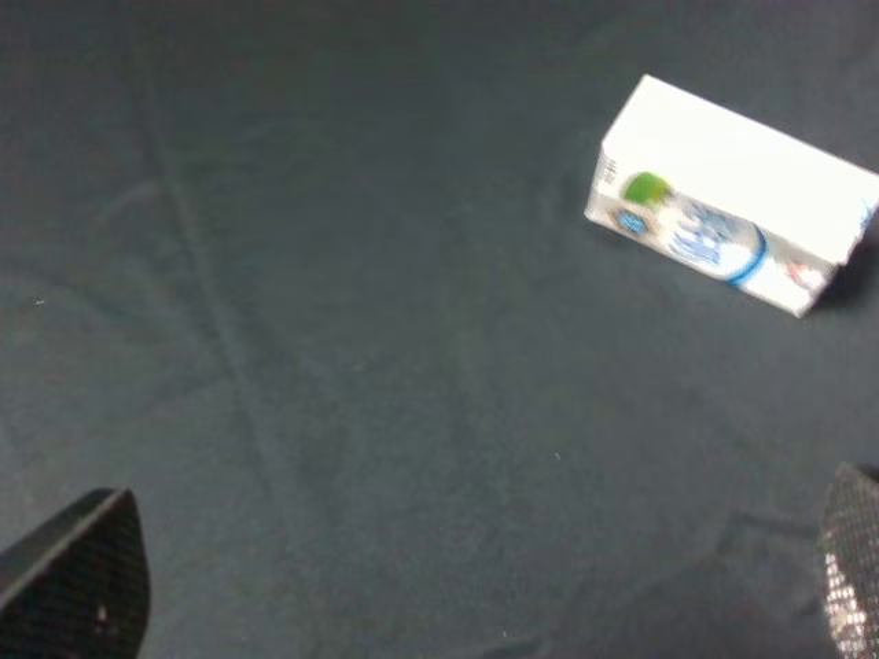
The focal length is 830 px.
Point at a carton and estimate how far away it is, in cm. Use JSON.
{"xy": [718, 191], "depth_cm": 33.2}
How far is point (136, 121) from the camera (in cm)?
43.1
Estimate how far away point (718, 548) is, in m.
0.347
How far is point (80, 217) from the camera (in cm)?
41.4
